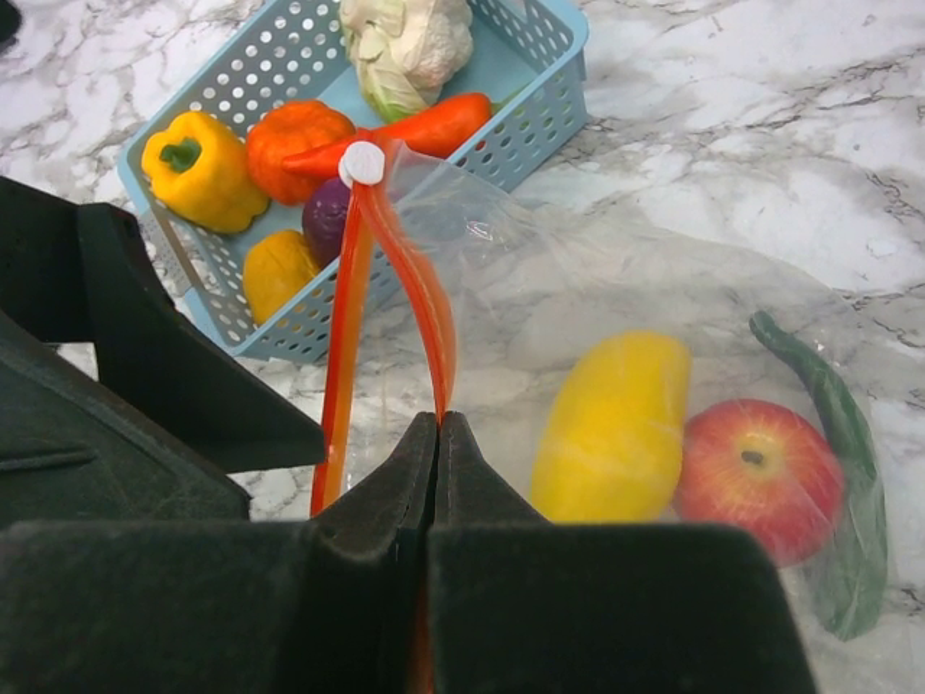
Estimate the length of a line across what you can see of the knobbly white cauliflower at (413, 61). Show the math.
True size ≈ 8.0 cm
Edges: (351, 61), (467, 61)
Apparent size = 467 - 351 = 116 px
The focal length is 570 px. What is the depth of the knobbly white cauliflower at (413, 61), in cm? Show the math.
Depth = focal length · true size / apparent size = 570 · 8.0 / 116 = 39.3 cm
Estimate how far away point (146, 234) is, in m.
0.40
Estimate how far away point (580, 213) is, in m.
0.38
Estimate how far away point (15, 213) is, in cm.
16.6
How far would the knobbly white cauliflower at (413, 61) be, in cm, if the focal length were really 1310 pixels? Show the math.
Depth = focal length · true size / apparent size = 1310 · 8.0 / 116 = 90.3 cm
